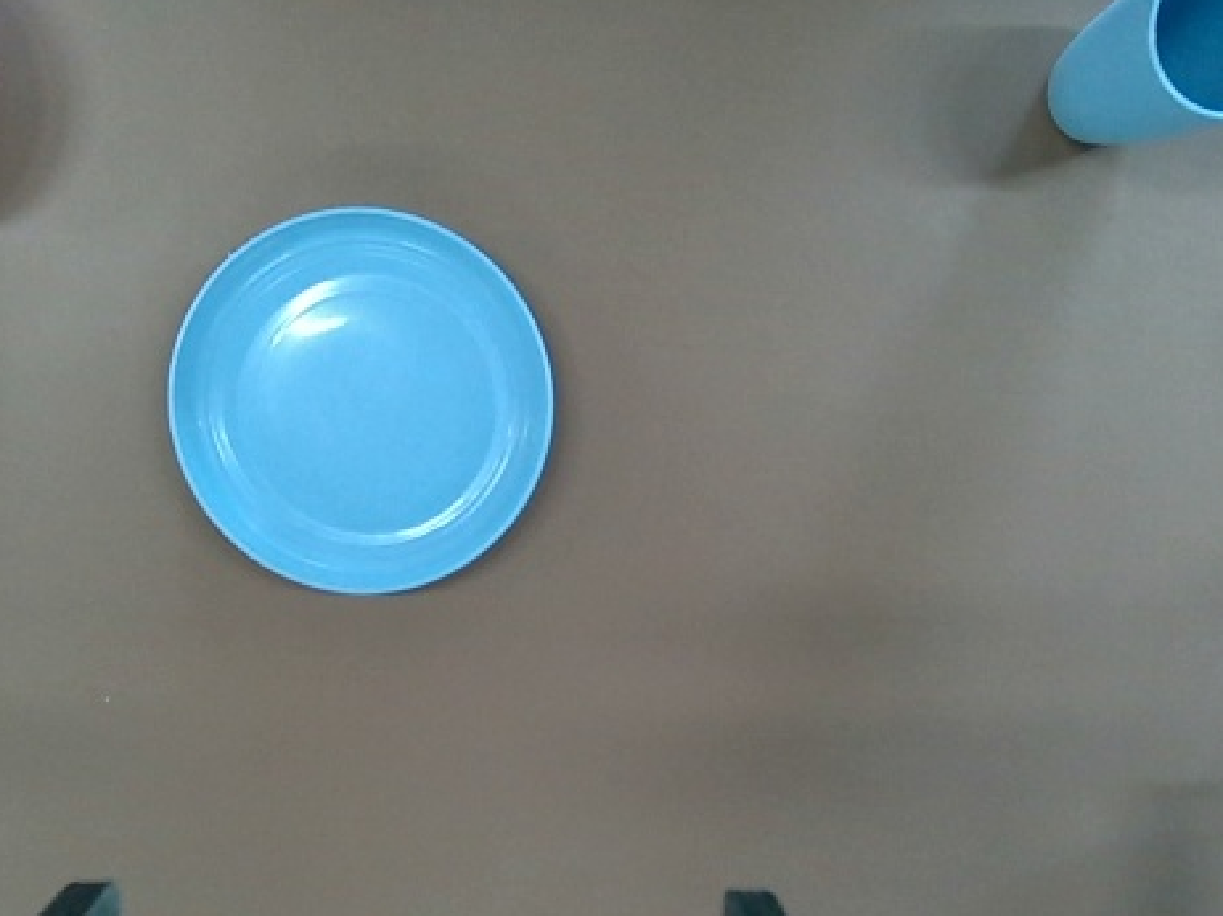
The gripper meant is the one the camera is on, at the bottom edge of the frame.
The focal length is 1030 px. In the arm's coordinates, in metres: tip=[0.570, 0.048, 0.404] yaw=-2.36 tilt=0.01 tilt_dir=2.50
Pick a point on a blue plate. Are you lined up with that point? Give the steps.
Blue plate: pixel (361, 371)
Where the gripper would land: (470, 559)
Offset right in the picture: about -0.058 m
Offset up in the picture: about 0.099 m
Picture right, in the arm's axes = (cos(yaw), sin(yaw)) = (cos(-2.36), sin(-2.36)) = (-0.710, -0.704)
Picture up, in the arm's axes = (-sin(yaw), cos(yaw)) = (0.704, -0.710)
Move = offset right * picture right + offset up * picture up = -0.058 * (-0.710, -0.704) + 0.099 * (0.704, -0.710) = (0.111, -0.029) m
Target = tip + move = (0.570, 0.048) + (0.111, -0.029) = (0.681, 0.019) m
Length of the move = sqrt(0.111^2 + (-0.029)^2) = 0.115 m
Lined up (within 0.02 m)? 0.115 >= 0.02, so no
